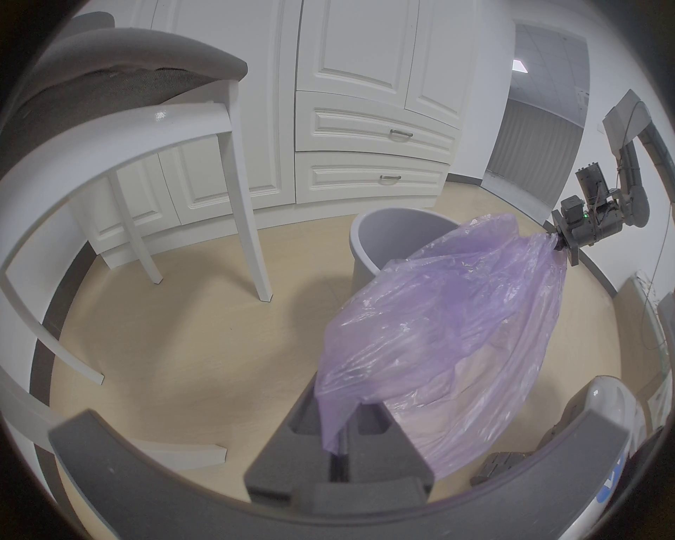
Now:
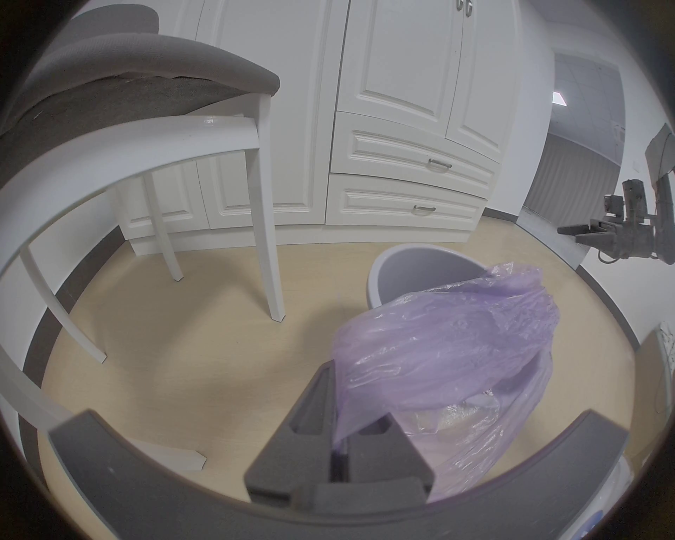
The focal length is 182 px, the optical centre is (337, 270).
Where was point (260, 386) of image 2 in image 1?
[263, 365]
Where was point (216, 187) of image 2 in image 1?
[182, 181]
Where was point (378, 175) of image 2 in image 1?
[343, 150]
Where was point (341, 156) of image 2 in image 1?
[305, 135]
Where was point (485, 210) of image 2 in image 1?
[449, 175]
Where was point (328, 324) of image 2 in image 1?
[315, 295]
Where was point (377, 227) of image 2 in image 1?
[346, 201]
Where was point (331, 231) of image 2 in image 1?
[303, 209]
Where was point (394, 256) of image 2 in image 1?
[369, 216]
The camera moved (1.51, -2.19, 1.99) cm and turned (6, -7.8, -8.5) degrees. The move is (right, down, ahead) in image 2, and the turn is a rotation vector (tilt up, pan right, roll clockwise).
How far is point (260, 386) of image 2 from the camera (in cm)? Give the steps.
Match in image 1: (263, 365)
Lens distortion: too large to triangulate
Estimated depth ~ 28.1 cm
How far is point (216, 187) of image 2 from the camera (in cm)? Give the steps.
Match in image 1: (182, 181)
Lens distortion: too large to triangulate
Estimated depth ~ 45.9 cm
